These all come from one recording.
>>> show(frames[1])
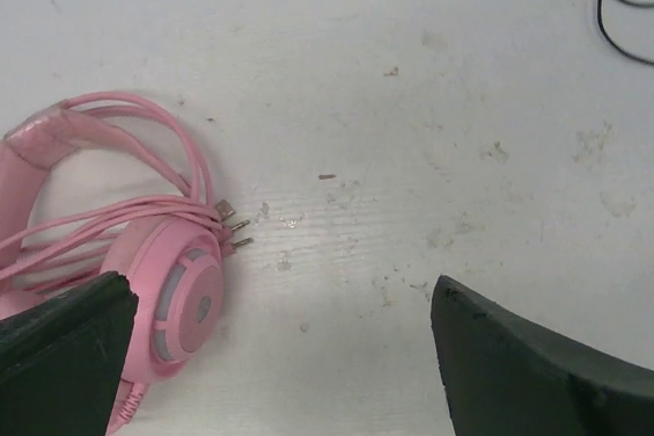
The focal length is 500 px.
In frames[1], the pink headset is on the left.
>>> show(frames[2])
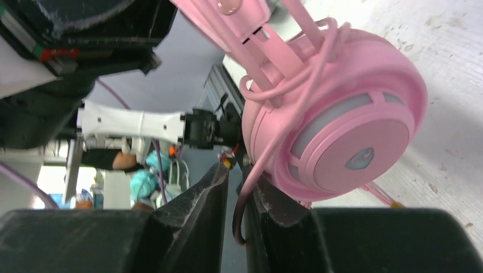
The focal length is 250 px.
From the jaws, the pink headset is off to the right as seen in the photo.
